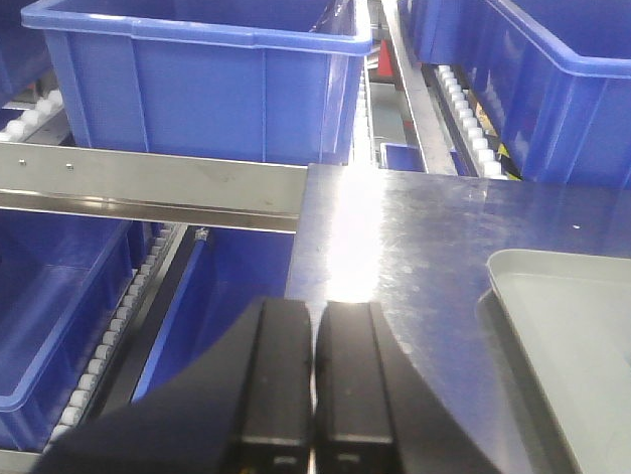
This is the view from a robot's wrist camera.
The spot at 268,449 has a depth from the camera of 3.0 inches.
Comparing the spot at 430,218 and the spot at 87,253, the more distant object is the spot at 87,253.
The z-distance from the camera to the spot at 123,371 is 38.6 inches.
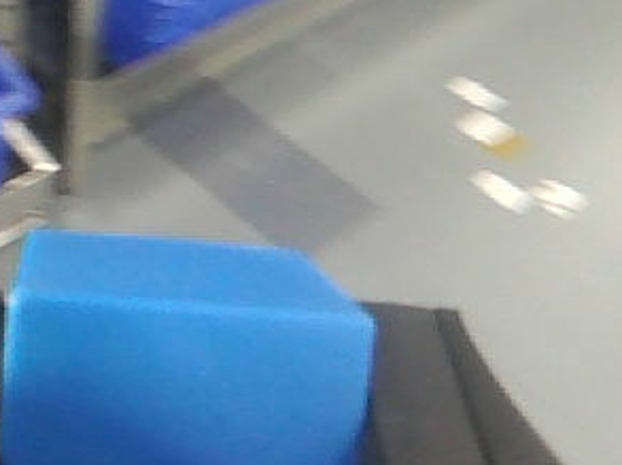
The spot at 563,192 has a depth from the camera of 57.5 inches.
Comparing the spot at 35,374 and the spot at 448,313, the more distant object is the spot at 448,313.
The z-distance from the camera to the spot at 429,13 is 69.1 inches.
